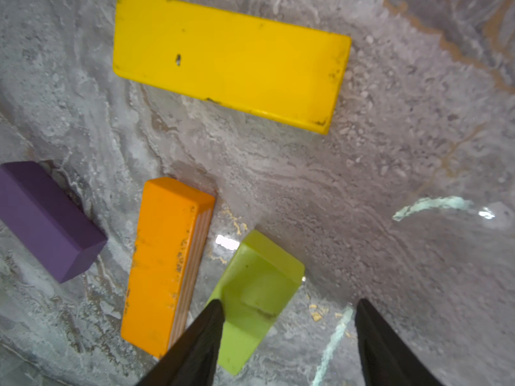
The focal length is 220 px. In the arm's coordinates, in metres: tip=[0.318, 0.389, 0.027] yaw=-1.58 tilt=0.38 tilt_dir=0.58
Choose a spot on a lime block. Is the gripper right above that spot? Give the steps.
Lime block: pixel (261, 284)
Going straight down, the gripper lands at: (287, 313)
Offset right in the picture ~ -0.011 m
Offset up in the picture ~ 0.013 m
Picture right, in the arm's axes = (cos(yaw), sin(yaw)) = (cos(-1.58), sin(-1.58)) = (-0.009, -1.000)
Picture up, in the arm's axes = (-sin(yaw), cos(yaw)) = (1.000, -0.009)
Move = offset right * picture right + offset up * picture up = -0.011 * (-0.009, -1.000) + 0.013 * (1.000, -0.009) = (0.013, 0.011) m
Target = tip + move = (0.318, 0.389) + (0.013, 0.011) = (0.331, 0.400) m
Length of the move = sqrt(0.013**2 + 0.011**2) = 0.017 m
Lined up (within 0.02 m)? 0.017 < 0.02, so yes
